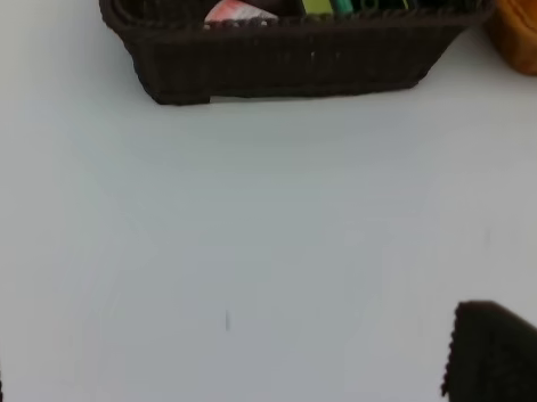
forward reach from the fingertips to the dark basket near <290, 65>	420 mm
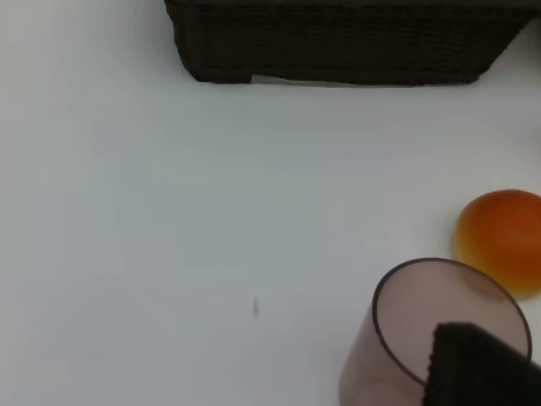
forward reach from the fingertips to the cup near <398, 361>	138 mm
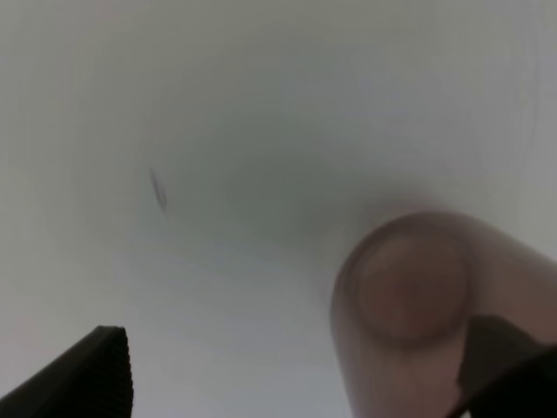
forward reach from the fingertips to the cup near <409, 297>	47 mm
